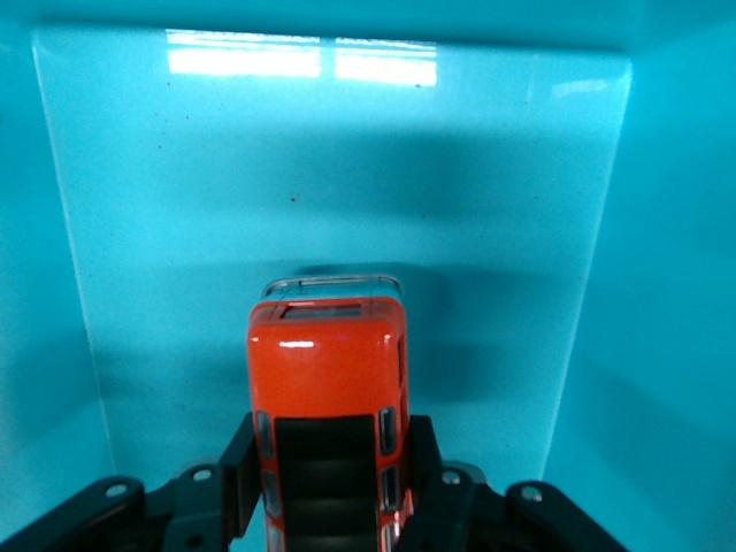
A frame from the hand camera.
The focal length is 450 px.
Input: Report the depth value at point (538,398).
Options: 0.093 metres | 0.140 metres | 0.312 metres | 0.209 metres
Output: 0.209 metres
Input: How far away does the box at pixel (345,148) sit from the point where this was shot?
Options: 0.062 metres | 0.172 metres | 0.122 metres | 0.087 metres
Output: 0.172 metres
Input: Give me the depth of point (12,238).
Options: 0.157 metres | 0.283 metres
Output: 0.157 metres
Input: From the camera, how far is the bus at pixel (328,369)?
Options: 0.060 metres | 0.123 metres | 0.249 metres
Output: 0.123 metres
